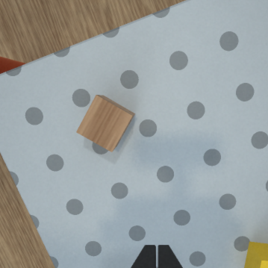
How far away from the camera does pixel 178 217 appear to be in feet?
0.80

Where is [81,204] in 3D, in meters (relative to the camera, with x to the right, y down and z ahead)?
(-0.048, 0.066, 0.250)

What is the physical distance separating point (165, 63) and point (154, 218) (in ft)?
0.46

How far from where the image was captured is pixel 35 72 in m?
0.24

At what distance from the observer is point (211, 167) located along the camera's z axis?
0.774 ft

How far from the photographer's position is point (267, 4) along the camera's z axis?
21.5cm

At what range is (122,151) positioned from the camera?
0.789 feet

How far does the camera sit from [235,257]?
24.5 cm

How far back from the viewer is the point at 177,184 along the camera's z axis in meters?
0.24

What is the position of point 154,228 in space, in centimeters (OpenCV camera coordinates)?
(2.0, 8.9, 24.8)

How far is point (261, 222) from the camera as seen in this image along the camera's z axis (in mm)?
239

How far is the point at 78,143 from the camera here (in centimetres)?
24.3

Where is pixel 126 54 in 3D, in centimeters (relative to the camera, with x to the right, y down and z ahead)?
(-0.6, -6.7, 22.9)
